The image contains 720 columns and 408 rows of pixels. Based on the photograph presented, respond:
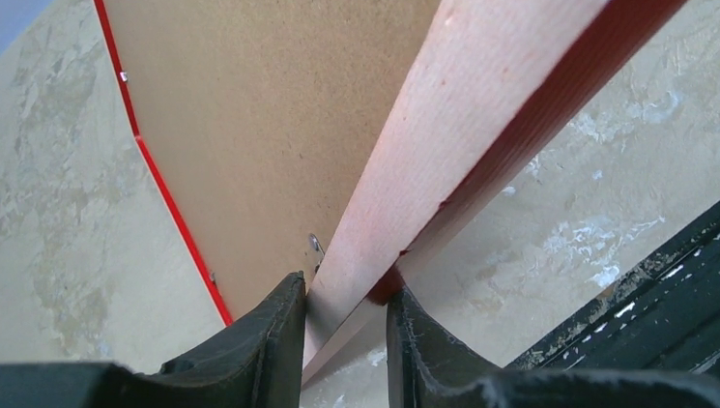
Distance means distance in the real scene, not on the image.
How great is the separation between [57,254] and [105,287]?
0.284 feet

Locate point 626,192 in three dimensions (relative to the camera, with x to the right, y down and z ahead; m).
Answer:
(0.214, -0.009, 0.324)

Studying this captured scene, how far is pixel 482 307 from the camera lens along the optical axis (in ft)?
1.121

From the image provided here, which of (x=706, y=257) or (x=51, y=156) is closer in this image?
(x=706, y=257)

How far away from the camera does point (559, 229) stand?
33.5 centimetres

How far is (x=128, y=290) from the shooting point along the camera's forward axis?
453 millimetres

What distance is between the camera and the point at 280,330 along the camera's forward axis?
0.095 metres

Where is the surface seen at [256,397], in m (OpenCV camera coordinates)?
(-0.018, 0.034, 0.072)

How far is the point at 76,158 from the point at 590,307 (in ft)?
1.893

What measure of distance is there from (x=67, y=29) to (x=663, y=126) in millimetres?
690

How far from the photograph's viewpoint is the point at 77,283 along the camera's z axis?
476 millimetres

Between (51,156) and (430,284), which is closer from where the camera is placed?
(430,284)

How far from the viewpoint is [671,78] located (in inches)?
12.98

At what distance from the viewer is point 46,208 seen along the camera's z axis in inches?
20.12

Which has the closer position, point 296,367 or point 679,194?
point 296,367

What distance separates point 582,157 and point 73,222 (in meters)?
0.548

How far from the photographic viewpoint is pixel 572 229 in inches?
13.06
